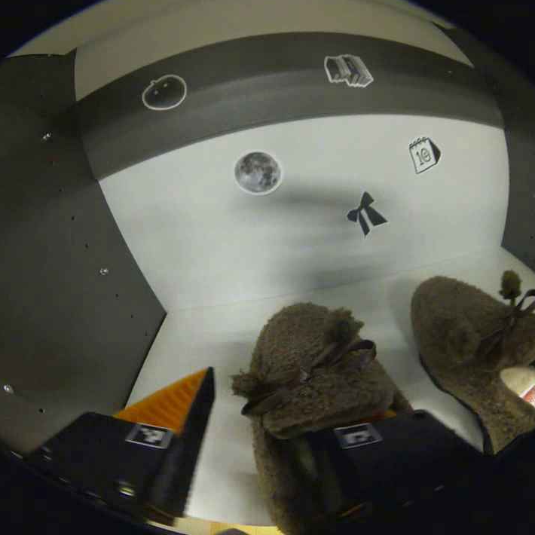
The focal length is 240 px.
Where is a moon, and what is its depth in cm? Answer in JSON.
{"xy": [258, 172], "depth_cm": 20.9}
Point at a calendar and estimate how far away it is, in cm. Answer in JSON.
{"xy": [423, 155], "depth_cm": 19.3}
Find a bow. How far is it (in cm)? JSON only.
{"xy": [365, 215], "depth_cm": 23.7}
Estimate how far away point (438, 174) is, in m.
0.20
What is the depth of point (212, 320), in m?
0.29
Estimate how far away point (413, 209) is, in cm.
23.3
